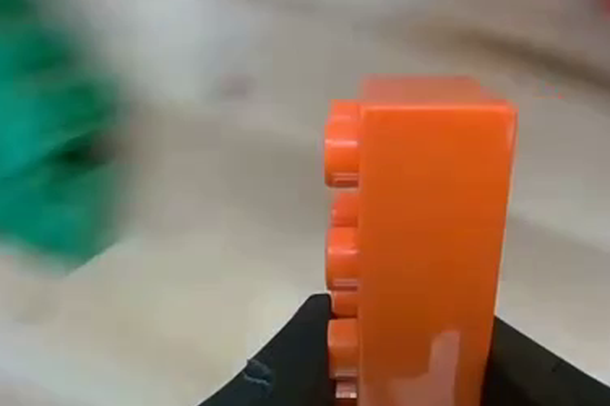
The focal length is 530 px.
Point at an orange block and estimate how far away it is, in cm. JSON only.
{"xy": [420, 140], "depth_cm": 6.6}
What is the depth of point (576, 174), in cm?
13.7
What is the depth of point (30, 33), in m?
0.129
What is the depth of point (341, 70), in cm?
13.9
